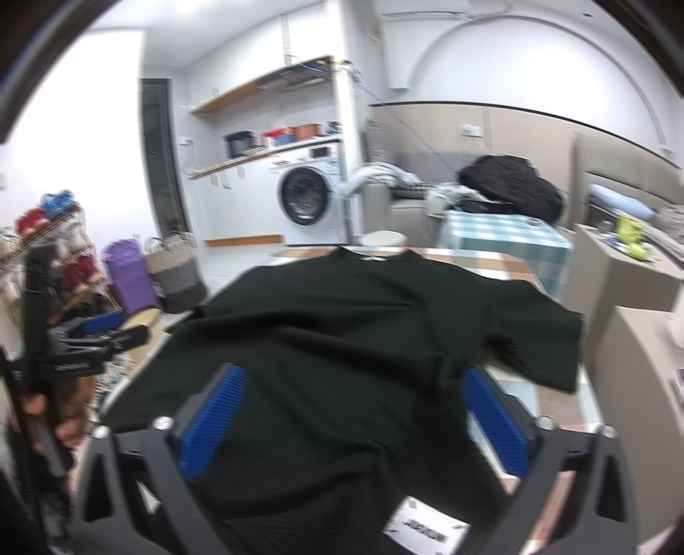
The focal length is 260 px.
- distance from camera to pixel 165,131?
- 2.28 m
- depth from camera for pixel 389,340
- 0.35 m
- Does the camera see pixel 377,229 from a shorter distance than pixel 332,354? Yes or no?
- no
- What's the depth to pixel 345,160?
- 1.98 m
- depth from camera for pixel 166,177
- 2.60 m
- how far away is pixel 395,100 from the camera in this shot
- 2.20 m
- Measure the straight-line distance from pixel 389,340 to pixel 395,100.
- 2.85 m
